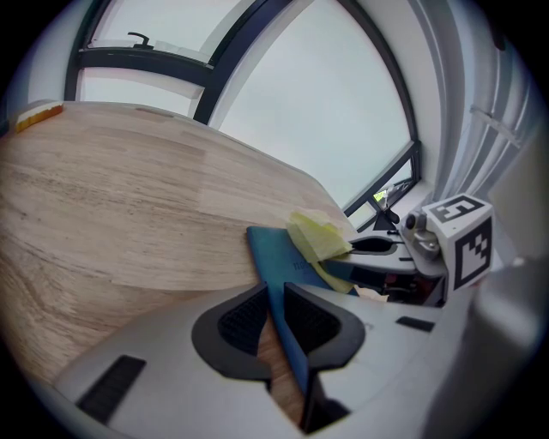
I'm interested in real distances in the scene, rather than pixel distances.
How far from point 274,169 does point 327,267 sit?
0.29 m

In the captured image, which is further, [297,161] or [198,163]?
[297,161]

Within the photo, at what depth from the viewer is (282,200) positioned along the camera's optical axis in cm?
24.7

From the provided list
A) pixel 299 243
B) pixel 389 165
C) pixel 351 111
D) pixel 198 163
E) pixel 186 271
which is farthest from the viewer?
pixel 389 165

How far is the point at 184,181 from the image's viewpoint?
0.14 meters

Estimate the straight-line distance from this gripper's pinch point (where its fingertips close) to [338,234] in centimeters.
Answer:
7.7

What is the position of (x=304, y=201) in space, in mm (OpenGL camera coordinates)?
(74, 45, -310)

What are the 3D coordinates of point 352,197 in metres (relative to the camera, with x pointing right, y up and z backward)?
(0.923, 0.255, -1.382)

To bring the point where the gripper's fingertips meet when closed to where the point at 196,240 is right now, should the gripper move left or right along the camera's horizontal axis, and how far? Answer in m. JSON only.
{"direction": "left", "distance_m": 0.077}

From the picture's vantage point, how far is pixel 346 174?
1092mm

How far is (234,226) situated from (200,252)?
1.92 inches

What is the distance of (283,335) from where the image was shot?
83 millimetres

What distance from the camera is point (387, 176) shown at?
44.40 inches

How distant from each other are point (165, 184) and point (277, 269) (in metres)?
0.15

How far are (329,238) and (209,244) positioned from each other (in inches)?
4.77

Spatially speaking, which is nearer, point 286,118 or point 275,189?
point 275,189

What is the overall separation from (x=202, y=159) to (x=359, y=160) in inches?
50.82

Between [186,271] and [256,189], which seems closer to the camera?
[186,271]

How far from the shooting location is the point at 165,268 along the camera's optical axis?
76mm

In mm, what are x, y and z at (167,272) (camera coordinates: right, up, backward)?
(-77, -39, -75)

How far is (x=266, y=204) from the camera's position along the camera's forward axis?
0.20 meters

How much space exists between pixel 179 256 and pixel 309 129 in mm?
935

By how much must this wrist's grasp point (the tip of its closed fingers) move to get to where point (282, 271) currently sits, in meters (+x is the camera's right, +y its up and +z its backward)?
(0.001, 0.001, -0.014)

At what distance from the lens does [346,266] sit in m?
0.12

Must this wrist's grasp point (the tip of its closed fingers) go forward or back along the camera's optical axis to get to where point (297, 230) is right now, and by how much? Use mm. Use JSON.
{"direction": "forward", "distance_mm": 41}

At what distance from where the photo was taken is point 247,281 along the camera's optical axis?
10.8 centimetres

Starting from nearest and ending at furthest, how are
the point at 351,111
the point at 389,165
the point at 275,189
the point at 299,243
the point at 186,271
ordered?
the point at 186,271
the point at 299,243
the point at 275,189
the point at 351,111
the point at 389,165
